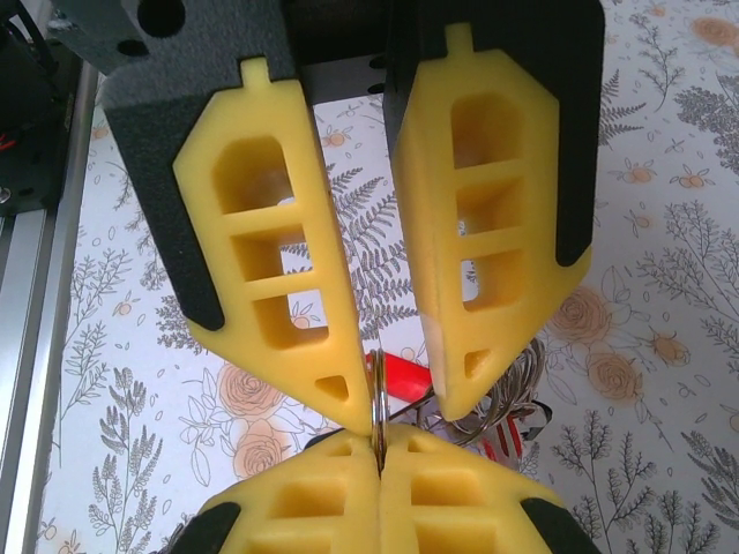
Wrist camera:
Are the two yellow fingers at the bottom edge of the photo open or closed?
The two yellow fingers at the bottom edge are closed.
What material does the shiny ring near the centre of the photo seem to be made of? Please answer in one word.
Metal
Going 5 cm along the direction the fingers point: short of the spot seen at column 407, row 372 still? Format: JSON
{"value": true}
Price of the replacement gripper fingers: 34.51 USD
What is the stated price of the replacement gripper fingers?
The stated price of the replacement gripper fingers is 34.51 USD.
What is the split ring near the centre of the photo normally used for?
It is normally used for keeping keys or small tags together.
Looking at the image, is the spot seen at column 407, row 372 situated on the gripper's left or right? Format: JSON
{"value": "right"}
